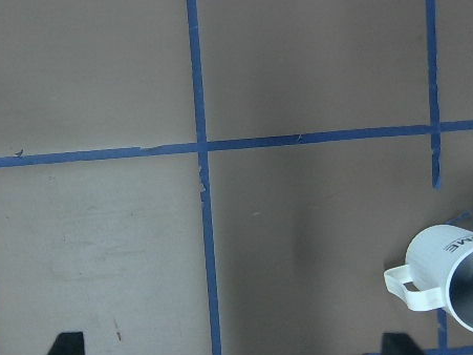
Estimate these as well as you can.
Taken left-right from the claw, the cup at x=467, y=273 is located 27 cm to the right.
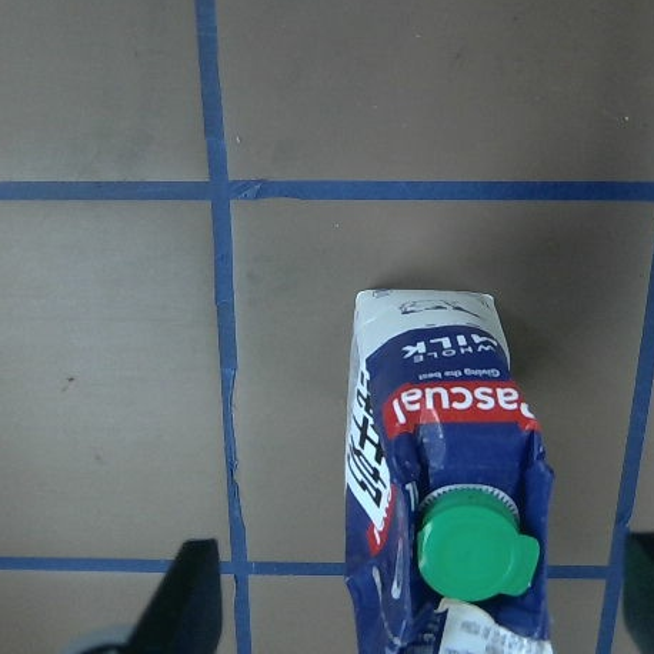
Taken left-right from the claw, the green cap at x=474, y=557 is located 2 cm to the right.
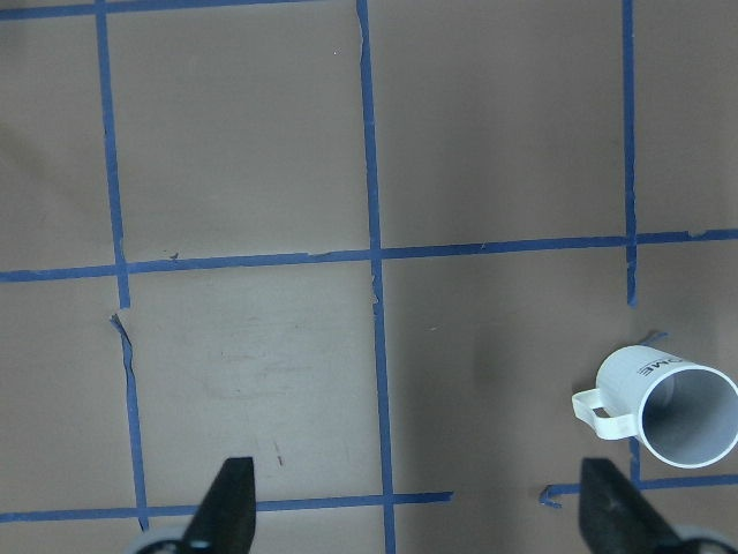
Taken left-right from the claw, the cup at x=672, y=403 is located 27 cm to the right.
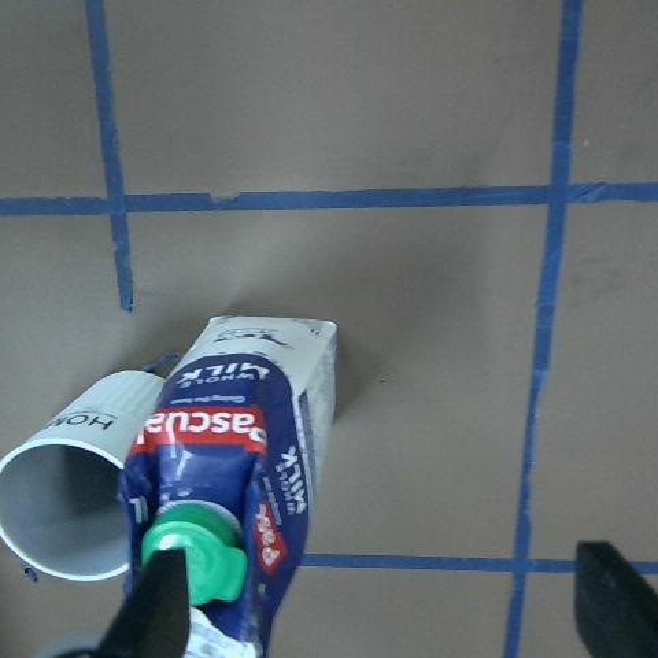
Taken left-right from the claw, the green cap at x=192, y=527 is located 5 cm to the left.
